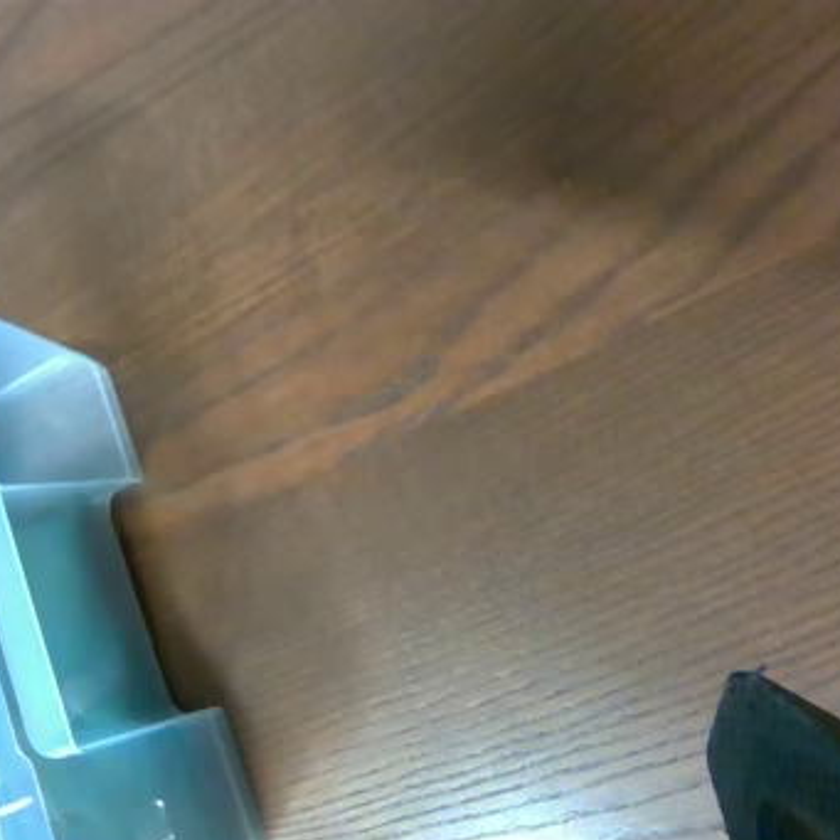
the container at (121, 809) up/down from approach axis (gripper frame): 13.0 centimeters down
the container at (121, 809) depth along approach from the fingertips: 10.0 centimeters
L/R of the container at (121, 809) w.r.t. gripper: left
